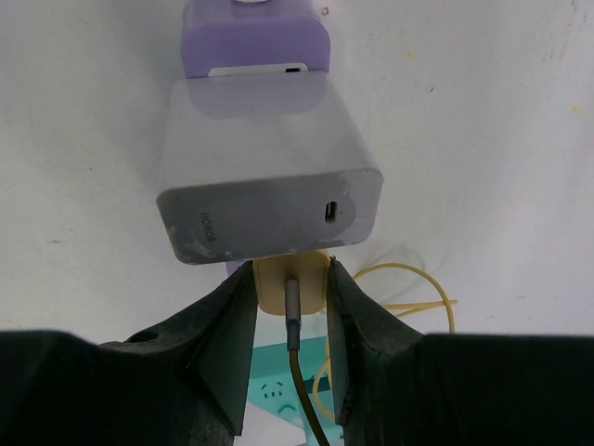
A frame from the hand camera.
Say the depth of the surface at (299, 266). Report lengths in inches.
Looks like 5 in.
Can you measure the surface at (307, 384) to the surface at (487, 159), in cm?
Roughly 23 cm.
